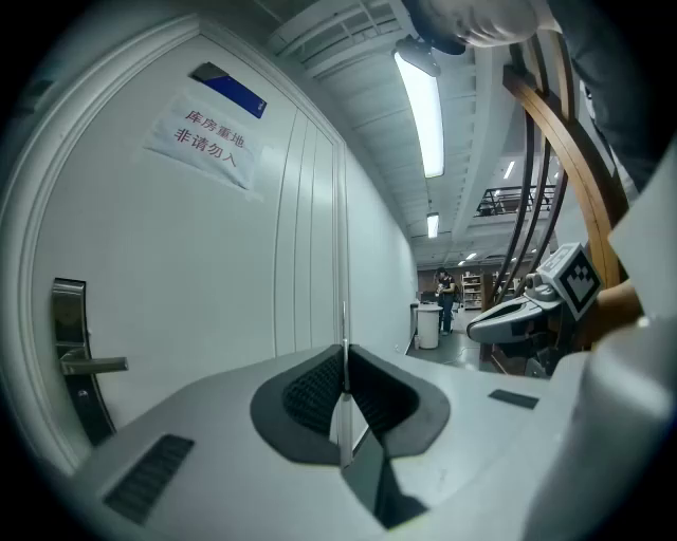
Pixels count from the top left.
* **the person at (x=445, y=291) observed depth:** 315 centimeters
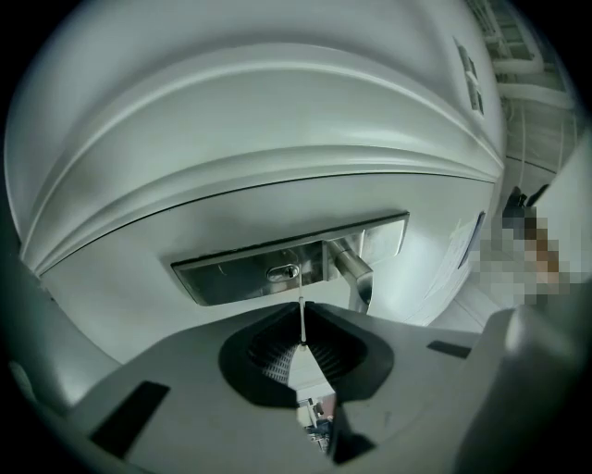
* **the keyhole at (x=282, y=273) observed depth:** 15 centimeters
